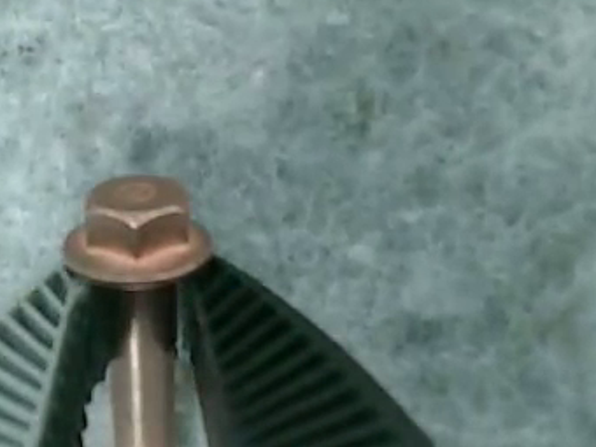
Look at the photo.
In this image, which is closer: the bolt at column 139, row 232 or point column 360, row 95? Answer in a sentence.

Comparing the bolt at column 139, row 232 with point column 360, row 95, the nearer to the camera is the bolt at column 139, row 232.

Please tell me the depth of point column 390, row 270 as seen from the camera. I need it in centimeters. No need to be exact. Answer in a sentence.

From the viewpoint of this photo, point column 390, row 270 is 14 centimeters away.

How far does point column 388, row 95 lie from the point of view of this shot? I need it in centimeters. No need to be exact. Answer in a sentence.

Along the camera's viewing axis, point column 388, row 95 is 14 centimeters out.

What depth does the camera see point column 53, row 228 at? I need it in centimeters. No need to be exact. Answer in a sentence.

From the lens, point column 53, row 228 is about 13 centimeters away.

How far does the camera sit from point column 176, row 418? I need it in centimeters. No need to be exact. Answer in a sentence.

The photo places point column 176, row 418 at a depth of 13 centimeters.

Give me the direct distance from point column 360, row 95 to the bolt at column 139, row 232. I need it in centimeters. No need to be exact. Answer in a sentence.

As the crow flies, point column 360, row 95 to the bolt at column 139, row 232 is 5 centimeters.

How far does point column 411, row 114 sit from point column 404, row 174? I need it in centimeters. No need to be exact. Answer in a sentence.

The Euclidean distance from point column 404, row 174 to point column 411, row 114 measures 1 centimeter.

